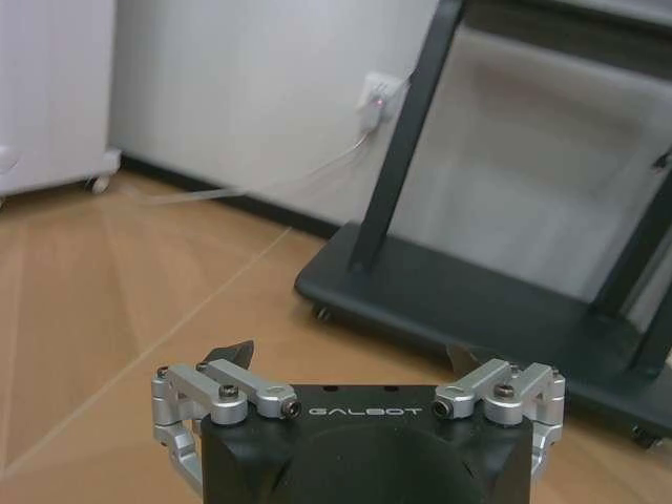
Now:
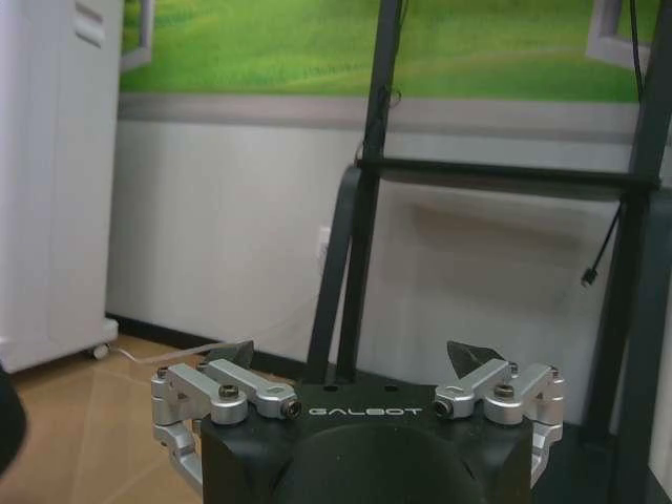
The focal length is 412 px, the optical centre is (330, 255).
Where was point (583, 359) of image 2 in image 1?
[605, 245]
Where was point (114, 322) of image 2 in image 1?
[117, 153]
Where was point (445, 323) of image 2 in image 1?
[483, 196]
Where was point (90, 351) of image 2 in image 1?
[89, 183]
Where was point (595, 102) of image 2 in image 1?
out of view
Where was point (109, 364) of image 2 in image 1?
[111, 200]
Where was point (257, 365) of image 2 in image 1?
[275, 215]
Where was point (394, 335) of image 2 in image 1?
[428, 202]
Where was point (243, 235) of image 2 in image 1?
[272, 70]
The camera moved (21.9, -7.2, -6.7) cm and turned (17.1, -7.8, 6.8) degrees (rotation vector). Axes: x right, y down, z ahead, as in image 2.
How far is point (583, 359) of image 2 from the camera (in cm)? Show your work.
Same point in image 1: (605, 245)
Lens distortion: small
Corrected for the turn = (605, 245) rotated by (-17.1, 7.8, -6.8) degrees = (708, 335)
Shift in x = 708 - 583 = 125 px
Pixels from centre = 708 - 330 = 378 px
Depth = (focal length * move right - pixels from centre * move ahead) / shift = (412 * 21.9 - 378 * (-6.7)) / 125 = (9022.8 - (-2532.6)) / 125 = 11555.4 / 125 = 92.4 cm
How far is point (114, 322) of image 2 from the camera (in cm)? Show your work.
Same point in image 1: (117, 153)
Lens distortion: small
Corrected for the turn = (117, 153) rotated by (-17.1, 7.8, -6.8) degrees = (185, 301)
Shift in x = 185 - 114 = 71 px
Pixels from centre = 185 - 330 = -145 px
Depth = (focal length * move right - pixels from centre * move ahead) / shift = (412 * 21.9 - (-145) * (-6.7)) / 71 = (9022.8 - 971.5) / 71 = 8051.3 / 71 = 113.4 cm
